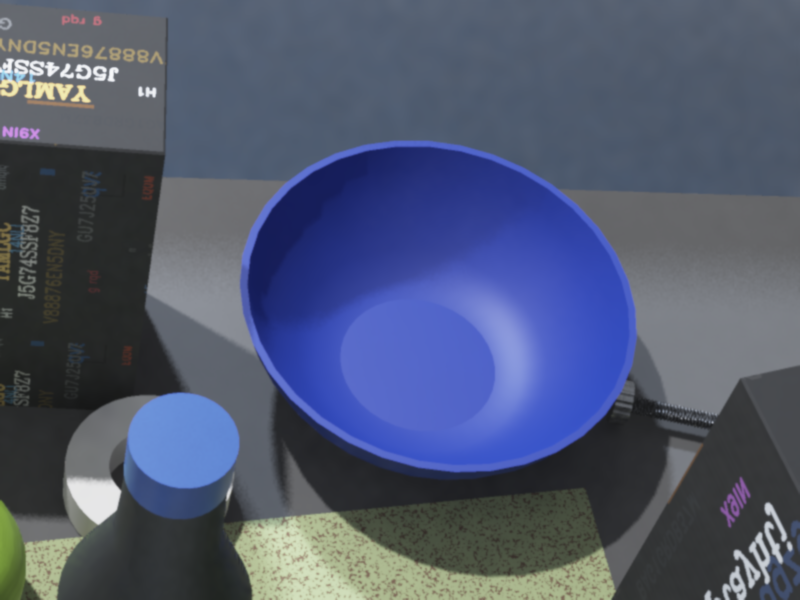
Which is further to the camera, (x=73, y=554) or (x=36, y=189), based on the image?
(x=36, y=189)

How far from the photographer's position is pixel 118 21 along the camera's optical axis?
70.5 cm

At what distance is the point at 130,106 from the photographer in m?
0.68

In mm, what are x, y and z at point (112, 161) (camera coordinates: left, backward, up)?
(98, -676, 47)

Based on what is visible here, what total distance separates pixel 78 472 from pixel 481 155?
0.22 m

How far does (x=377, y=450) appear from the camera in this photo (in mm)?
756

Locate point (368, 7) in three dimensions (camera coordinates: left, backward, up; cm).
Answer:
(1.7, -106.9, 15.8)

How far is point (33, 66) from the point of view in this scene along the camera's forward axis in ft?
2.25

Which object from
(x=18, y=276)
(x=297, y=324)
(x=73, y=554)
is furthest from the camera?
(x=297, y=324)

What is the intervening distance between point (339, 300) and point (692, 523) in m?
0.23

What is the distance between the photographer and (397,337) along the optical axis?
849 millimetres

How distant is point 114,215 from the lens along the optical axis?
70.1cm

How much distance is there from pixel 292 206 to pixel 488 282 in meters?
0.10

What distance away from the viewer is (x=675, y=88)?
1152mm

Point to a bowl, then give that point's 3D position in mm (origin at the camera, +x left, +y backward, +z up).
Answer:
(437, 309), at (-16, -861, -4)

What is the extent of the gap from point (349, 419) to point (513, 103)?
14.89 inches

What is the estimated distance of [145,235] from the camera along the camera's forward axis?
711mm

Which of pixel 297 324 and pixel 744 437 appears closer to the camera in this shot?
pixel 744 437
